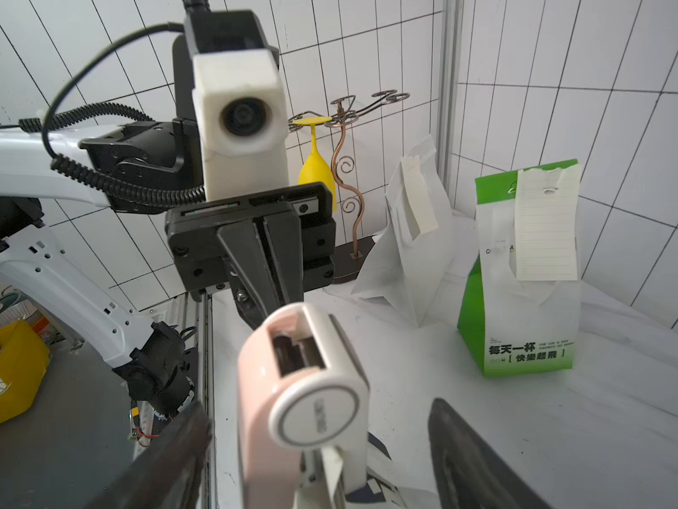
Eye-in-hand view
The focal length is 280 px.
I need to point straight at the pink stapler near (301,377). How much left/right, how much up/down?
1. left: 0.3 cm, up: 3.4 cm 2. left: 0.3 cm, down: 3.4 cm
1
State the lateral offset of the plain white bag near (409,258) with respect to the gripper tips.
1. left: 15.4 cm 2. right: 15.4 cm
2
If the end effector travels 15 cm straight along where it's pointed, does it stop short of the plain white bag near (409,258)?
1. No 2. Yes
2
Tell me whether the jaws would still fall short of the white-and-green bag near (519,319) once pushed 10 cm along their axis.
1. Yes 2. No
1
Give the lateral move that would center the gripper on the white-and-green bag near (519,319).
1. right: 27.3 cm 2. left: 27.3 cm
1
